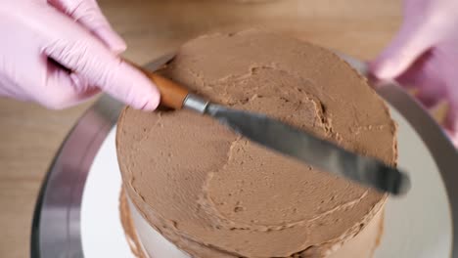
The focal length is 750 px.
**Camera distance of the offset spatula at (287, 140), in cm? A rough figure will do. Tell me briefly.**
The distance between the lens and the offset spatula at (287, 140) is 48 centimeters.

